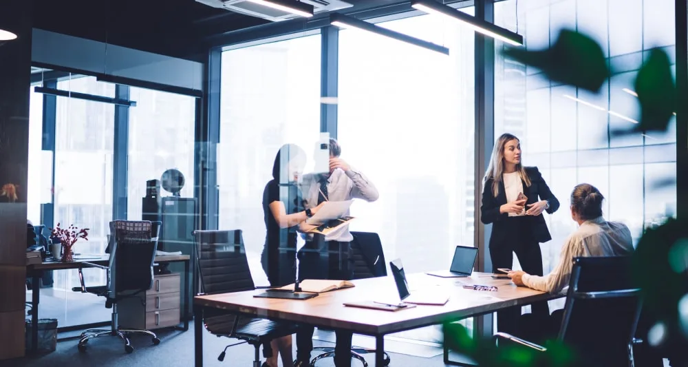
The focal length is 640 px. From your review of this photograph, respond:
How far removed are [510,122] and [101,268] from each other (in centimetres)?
366

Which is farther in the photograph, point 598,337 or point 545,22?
point 598,337

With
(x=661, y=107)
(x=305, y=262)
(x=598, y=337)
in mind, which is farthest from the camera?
(x=305, y=262)

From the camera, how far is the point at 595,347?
60 centimetres

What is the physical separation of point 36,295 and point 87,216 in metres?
0.79

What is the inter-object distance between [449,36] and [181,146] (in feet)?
9.25

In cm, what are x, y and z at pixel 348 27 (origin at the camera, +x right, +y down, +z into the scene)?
(3, -110, 448)

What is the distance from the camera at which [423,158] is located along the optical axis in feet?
18.8

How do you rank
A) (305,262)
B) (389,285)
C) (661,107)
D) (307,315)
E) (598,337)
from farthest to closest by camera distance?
(305,262) > (389,285) > (307,315) > (598,337) > (661,107)

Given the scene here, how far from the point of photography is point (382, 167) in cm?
598

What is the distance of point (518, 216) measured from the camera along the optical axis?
439 centimetres

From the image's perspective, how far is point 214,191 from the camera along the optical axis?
261 inches

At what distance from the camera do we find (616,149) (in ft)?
1.31

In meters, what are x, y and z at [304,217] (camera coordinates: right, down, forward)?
(-0.35, 0.31, 5.70)

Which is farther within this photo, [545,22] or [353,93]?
[353,93]

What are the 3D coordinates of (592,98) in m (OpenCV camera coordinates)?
(0.15, -0.05, 0.39)

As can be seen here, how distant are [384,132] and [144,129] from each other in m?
2.28

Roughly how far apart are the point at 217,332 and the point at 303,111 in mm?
3265

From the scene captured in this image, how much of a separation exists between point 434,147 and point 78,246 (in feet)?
10.7

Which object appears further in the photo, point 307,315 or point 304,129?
point 304,129

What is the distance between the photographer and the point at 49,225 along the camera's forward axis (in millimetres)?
5324

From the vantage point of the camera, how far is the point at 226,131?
6.62 metres

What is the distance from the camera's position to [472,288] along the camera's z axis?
10.9 ft
